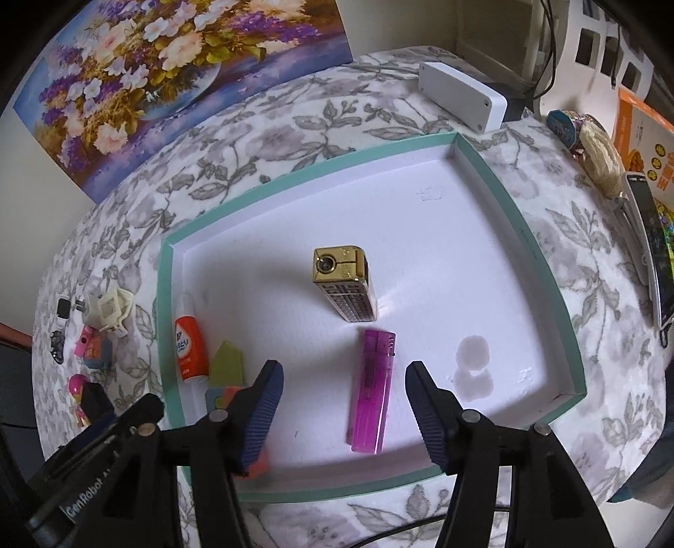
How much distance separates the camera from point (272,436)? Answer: It's about 163 mm away.
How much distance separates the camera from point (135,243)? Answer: It's about 259 mm away.
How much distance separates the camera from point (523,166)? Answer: It's about 188 mm away.
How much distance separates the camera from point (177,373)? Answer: It's about 176 mm away.
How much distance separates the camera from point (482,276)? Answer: It's about 166 mm away.
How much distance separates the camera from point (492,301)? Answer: It's about 160 mm away.
